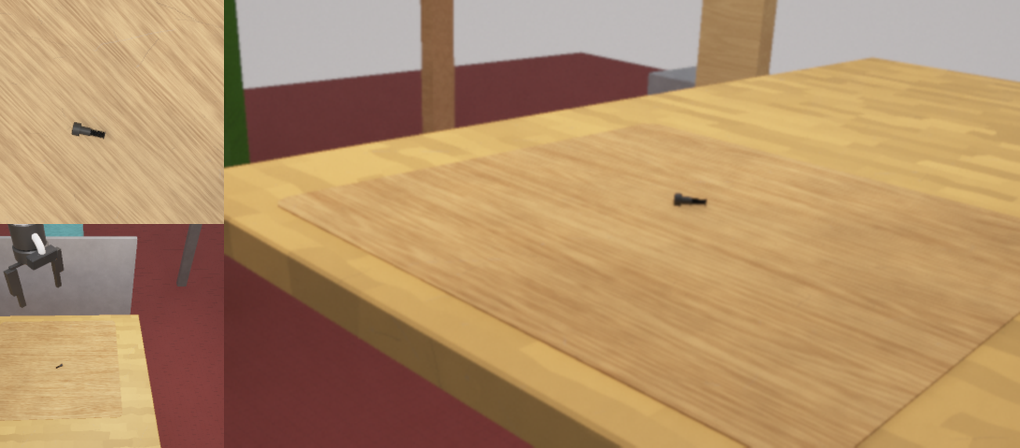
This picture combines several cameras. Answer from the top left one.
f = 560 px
<question>In this picture, how far from the camera is point (34, 167)?
[a] 7in
[b] 16in</question>
<answer>b</answer>
<question>depth from camera for the bolt at (86, 131)
[a] 15in
[b] 9in</question>
<answer>a</answer>
<question>Need depth of point (221, 188) from the camera.
[a] 34in
[b] 15in</question>
<answer>b</answer>
<question>What's the length of the vector from point (34, 167) to the bolt at (86, 131)?
[a] 4in
[b] 7in
[c] 1in
[d] 2in</question>
<answer>d</answer>
<question>Point (48, 205) — depth?
[a] 11in
[b] 8in
[c] 16in</question>
<answer>c</answer>
<question>Tell me the distance between the camera and point (208, 33).
[a] 15in
[b] 7in</question>
<answer>a</answer>
